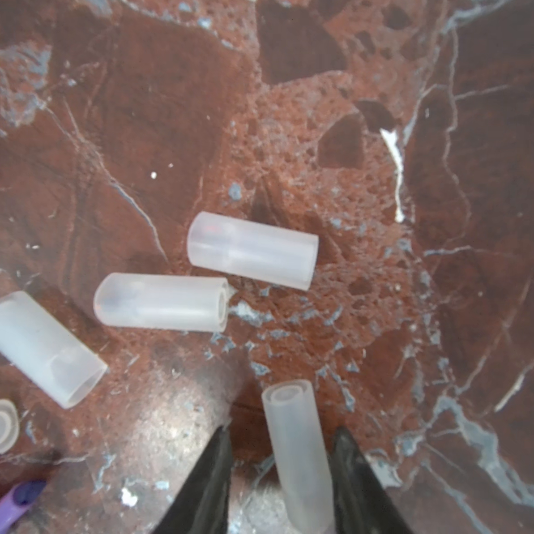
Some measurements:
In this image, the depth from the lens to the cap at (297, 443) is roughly 95 millimeters.
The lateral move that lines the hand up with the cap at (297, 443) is 8 millimeters to the right.
